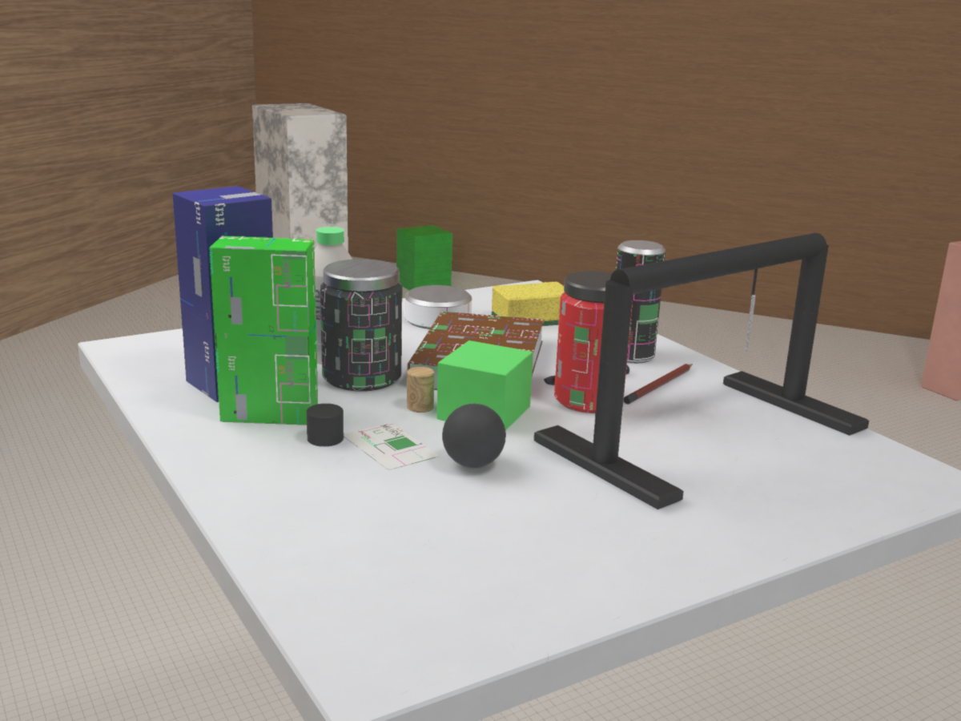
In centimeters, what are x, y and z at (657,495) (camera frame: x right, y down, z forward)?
(14.7, 11.2, 84.1)

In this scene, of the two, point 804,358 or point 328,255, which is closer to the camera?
point 804,358

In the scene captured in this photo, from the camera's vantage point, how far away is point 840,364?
359.5 centimetres

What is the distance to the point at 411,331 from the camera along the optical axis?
125.0cm

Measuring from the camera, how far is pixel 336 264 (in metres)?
1.063

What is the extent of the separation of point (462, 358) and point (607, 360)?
7.11 inches

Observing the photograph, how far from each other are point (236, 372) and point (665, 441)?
0.412 metres

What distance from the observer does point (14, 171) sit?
11.408 ft

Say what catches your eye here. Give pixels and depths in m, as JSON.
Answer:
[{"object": "can", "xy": [434, 303], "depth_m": 1.245}, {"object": "ball", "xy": [473, 435], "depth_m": 0.872}]

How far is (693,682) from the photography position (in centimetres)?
191.9

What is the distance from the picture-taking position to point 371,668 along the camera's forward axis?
63.6 cm

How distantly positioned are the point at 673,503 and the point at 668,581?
122 mm

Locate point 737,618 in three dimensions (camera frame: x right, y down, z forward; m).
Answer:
(0.188, 0.189, 0.744)

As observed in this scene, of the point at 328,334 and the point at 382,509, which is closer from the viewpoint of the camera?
the point at 382,509

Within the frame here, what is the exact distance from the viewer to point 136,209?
4.072m

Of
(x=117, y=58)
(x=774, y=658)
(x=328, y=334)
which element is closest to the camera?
(x=328, y=334)

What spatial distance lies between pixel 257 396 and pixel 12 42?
9.747 feet

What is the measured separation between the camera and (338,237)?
1101 mm
